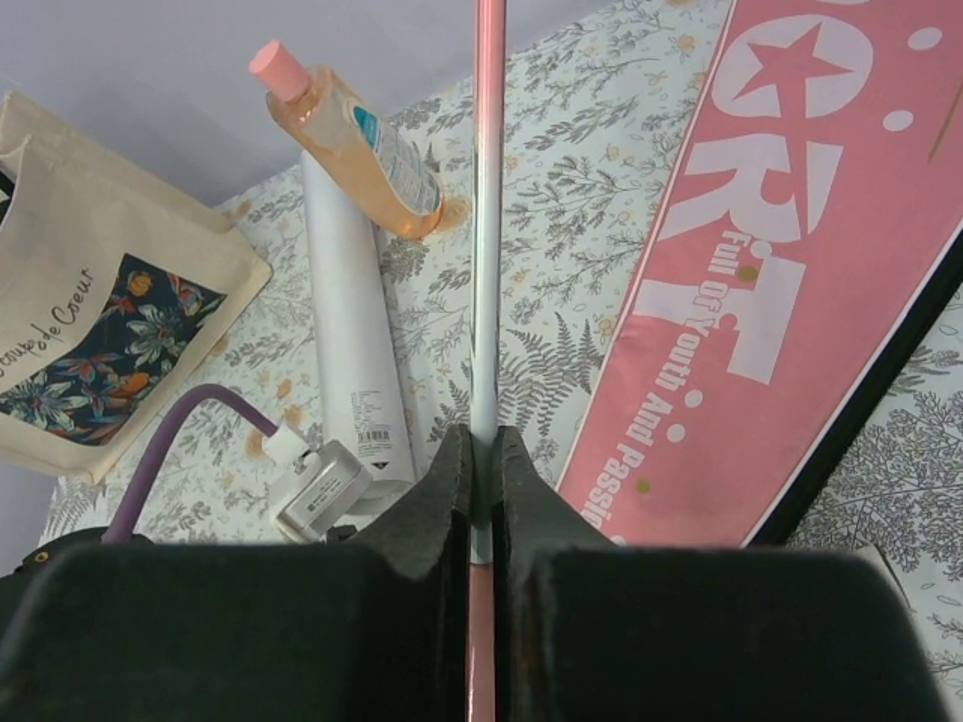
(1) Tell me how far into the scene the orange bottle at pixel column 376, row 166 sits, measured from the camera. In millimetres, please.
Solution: 493 millimetres
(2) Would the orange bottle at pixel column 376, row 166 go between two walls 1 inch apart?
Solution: nope
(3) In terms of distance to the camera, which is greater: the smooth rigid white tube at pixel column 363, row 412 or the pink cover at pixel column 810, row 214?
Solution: the smooth rigid white tube
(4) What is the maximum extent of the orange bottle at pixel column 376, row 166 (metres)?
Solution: 0.203 metres
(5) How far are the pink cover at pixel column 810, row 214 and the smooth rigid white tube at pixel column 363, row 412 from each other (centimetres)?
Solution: 33.4 centimetres
